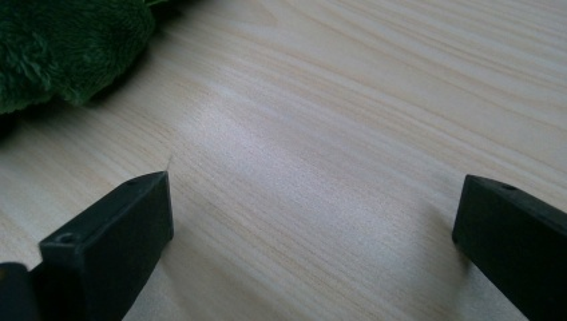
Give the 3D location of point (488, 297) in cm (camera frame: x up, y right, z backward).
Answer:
(-4.2, 6.3, -8.9)

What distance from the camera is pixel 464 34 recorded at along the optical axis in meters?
0.141

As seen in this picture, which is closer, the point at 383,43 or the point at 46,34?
the point at 46,34

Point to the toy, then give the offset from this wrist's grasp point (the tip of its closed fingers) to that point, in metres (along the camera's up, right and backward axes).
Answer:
(67, 46), offset (0.047, -0.085, 0.010)

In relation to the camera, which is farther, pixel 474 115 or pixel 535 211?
pixel 474 115

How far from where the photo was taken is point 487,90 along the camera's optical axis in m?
0.125

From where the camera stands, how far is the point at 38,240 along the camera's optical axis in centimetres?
9.5

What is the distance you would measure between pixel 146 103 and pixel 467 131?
0.132 m

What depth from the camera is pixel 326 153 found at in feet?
0.365

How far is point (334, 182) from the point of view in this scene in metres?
0.106

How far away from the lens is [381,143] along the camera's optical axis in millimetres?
113

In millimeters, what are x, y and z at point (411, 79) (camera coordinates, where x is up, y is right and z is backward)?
(36, 57, -128)

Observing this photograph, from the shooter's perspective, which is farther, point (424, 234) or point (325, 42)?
point (325, 42)

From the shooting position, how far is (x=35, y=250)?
0.298ft

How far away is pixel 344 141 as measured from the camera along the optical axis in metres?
0.114

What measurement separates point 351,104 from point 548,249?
0.080 meters

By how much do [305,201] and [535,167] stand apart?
3.46 inches

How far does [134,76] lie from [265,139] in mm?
67
